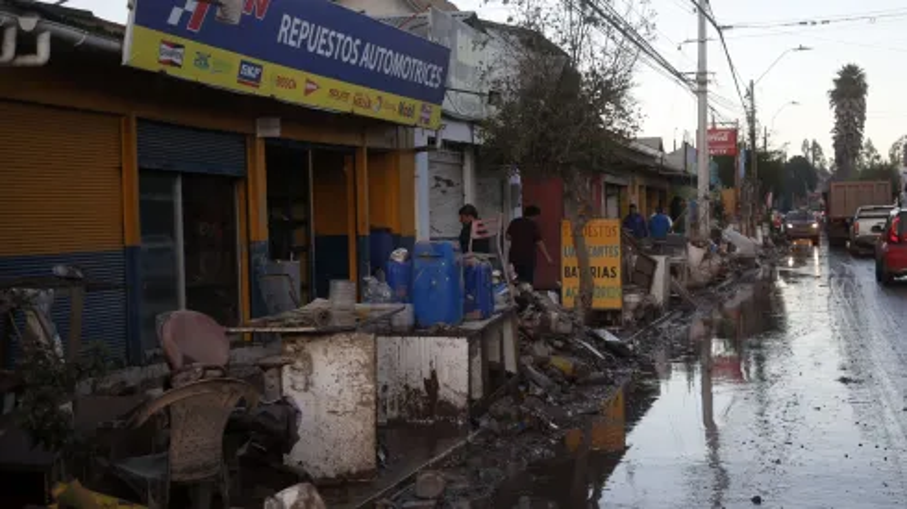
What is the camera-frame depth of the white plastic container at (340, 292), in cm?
764.8
